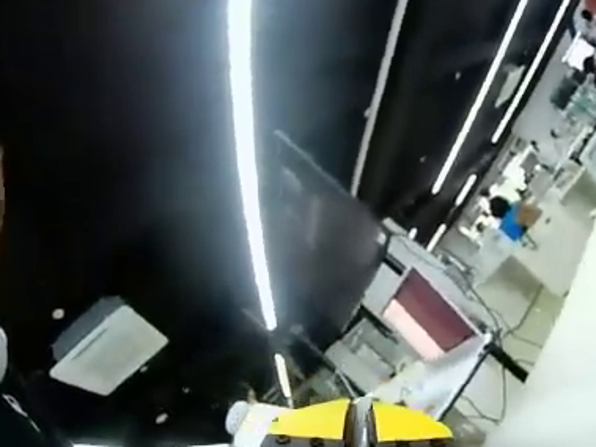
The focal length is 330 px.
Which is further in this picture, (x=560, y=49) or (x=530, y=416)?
(x=560, y=49)

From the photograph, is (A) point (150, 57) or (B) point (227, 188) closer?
(A) point (150, 57)

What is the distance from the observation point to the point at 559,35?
12.028ft

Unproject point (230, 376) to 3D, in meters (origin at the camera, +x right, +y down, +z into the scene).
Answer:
(-1.103, 2.292, 4.625)

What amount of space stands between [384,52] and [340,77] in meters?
0.56

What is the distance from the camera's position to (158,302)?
3010mm

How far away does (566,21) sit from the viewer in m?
3.44

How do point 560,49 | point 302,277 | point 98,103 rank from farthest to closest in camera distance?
point 560,49 > point 98,103 > point 302,277

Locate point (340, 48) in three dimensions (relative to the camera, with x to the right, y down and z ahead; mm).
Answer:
(310, -1527, 2585)

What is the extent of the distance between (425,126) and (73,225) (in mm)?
4191

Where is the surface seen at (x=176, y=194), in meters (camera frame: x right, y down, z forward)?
(-0.968, -0.238, 2.520)

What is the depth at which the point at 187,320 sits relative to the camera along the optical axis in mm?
3457

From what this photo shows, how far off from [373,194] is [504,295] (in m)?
2.32

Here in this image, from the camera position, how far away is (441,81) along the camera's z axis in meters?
3.66

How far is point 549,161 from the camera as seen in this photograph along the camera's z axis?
409.4cm

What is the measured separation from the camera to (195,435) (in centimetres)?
456.9

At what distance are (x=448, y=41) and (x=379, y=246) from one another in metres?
3.72

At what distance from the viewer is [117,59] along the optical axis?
63.03 inches

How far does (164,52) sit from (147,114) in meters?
0.42

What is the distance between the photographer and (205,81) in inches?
82.23

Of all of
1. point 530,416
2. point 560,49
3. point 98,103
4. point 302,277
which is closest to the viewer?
point 530,416

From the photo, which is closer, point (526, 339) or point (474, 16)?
point (526, 339)

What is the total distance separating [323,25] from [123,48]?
4.998 ft
